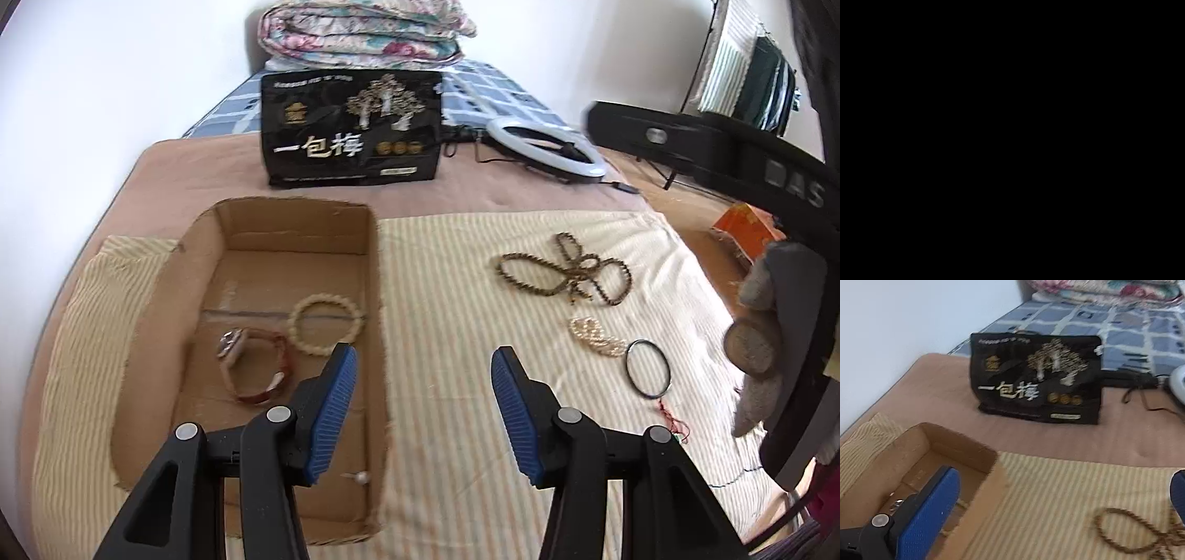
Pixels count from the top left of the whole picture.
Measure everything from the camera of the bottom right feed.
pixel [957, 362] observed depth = 658mm
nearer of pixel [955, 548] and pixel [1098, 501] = pixel [955, 548]
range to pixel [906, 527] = 73mm
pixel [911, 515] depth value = 79mm
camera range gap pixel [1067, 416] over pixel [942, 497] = 321mm
